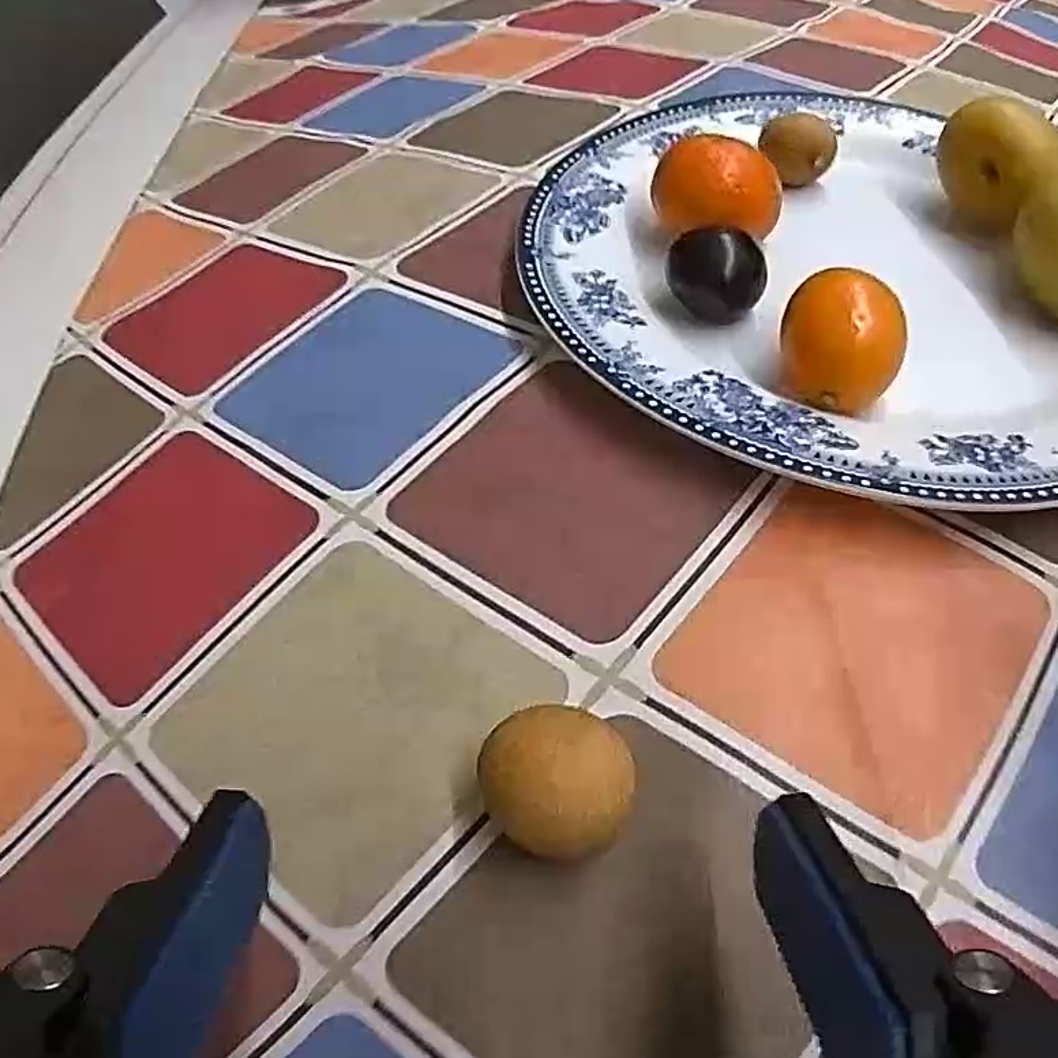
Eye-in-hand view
For the small speckled tan fruit located at (559, 779), is its width over 5cm?
No

Need depth of the blue-and-white plate from the camera. Round it.
Approximately 19cm

